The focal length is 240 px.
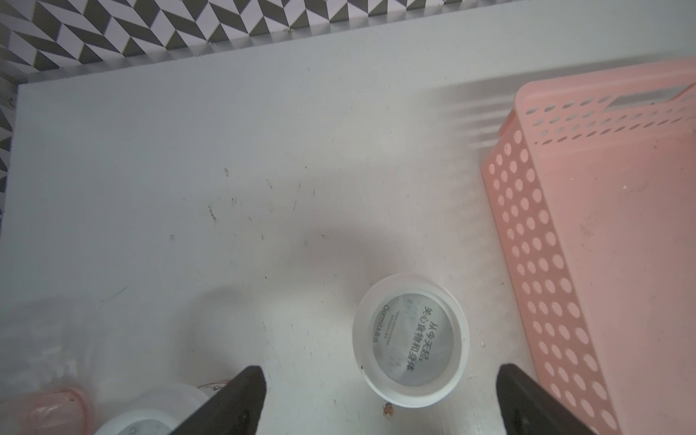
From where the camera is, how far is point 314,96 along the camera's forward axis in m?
0.276

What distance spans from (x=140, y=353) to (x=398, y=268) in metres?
0.237

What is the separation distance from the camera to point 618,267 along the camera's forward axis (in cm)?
23.0

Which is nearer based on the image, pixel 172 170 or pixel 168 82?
pixel 172 170

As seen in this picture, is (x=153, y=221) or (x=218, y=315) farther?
(x=153, y=221)

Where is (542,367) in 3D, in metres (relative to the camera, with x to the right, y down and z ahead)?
(0.138, 0.101, 0.193)

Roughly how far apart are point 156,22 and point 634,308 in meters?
0.555

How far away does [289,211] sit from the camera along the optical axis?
0.796 ft

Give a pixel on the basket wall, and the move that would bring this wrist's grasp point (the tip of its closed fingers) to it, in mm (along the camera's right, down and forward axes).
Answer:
(546, 244), offset (120, -42, 69)

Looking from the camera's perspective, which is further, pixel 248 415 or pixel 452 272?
pixel 452 272

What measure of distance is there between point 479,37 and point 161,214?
404 mm

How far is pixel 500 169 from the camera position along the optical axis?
8.34 inches

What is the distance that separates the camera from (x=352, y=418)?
0.200 meters

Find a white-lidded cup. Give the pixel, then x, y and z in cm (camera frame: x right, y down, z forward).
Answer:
(410,339), at (2.7, 6.3, 15.1)

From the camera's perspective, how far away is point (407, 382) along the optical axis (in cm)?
14.4

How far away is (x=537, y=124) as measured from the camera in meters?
0.194

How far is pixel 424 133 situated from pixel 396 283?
0.571 ft

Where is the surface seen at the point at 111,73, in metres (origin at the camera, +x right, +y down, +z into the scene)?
(-0.295, -0.171, 0.282)

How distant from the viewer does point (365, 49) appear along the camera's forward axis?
29.2 centimetres
